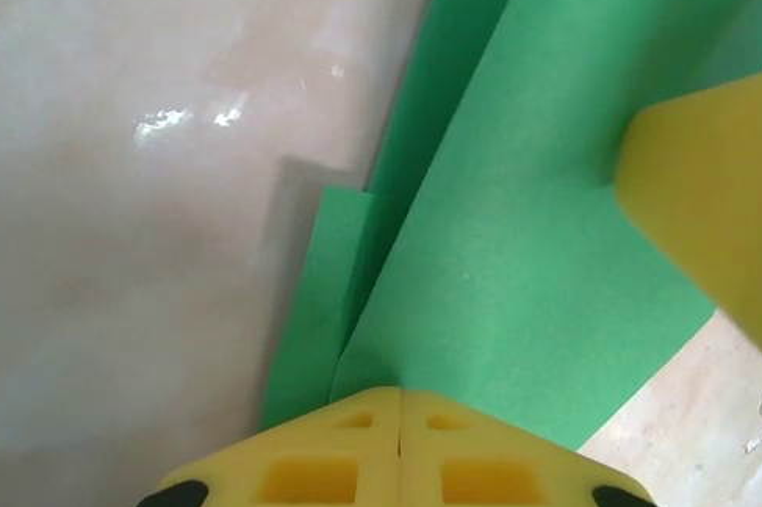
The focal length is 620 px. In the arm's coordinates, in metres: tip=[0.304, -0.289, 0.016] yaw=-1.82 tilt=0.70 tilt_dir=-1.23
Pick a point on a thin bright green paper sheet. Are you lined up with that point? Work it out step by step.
Thin bright green paper sheet: at (520, 302)
Where the gripper would land if it went straight down: (393, 413)
Error right in the picture ~ 0.021 m
Error up in the picture ~ 0.017 m
Picture right, in the arm's axes = (cos(yaw), sin(yaw)) = (cos(-1.82), sin(-1.82)) = (-0.247, -0.969)
Picture up, in the arm's axes = (-sin(yaw), cos(yaw)) = (0.969, -0.247)
Move = error right * picture right + error up * picture up = 0.021 * (-0.247, -0.969) + 0.017 * (0.969, -0.247) = (0.011, -0.025) m
Target = tip + move = (0.304, -0.289) + (0.011, -0.025) = (0.315, -0.314) m
Length of the move = sqrt(0.011**2 + (-0.025)**2) = 0.027 m
Lined up (within 0.02 m)? 0.027 >= 0.02, so no
